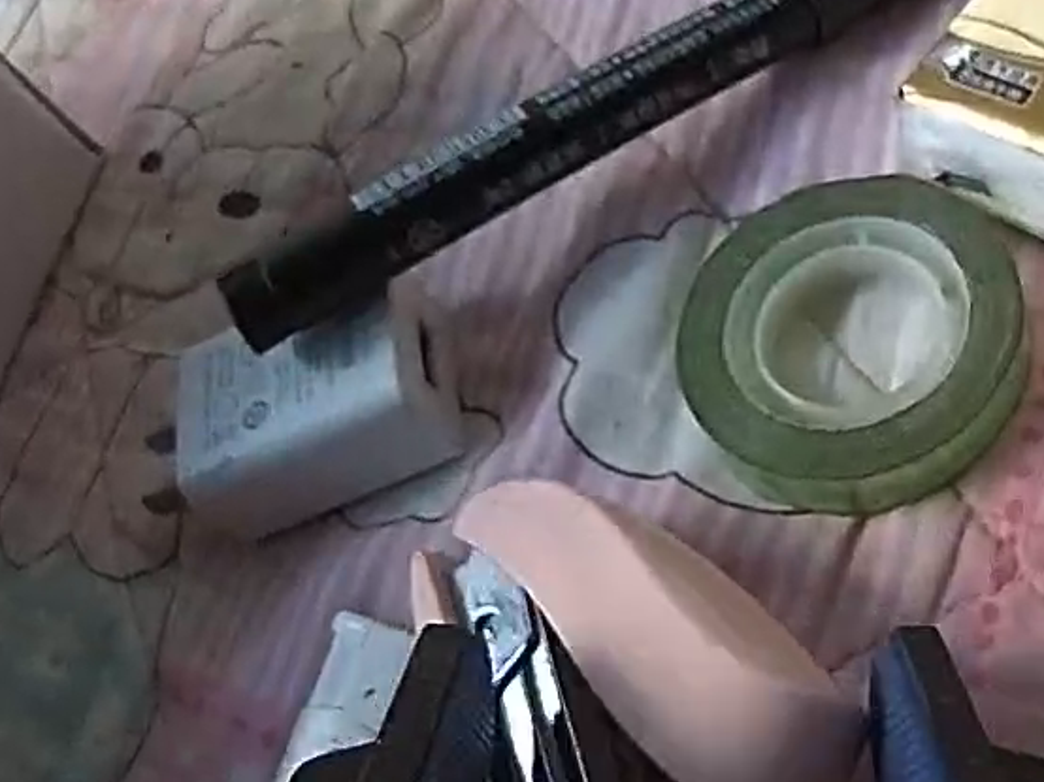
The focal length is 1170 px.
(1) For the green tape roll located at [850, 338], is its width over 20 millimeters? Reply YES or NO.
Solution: YES
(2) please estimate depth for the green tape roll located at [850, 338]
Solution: Close to 15.7 centimeters.
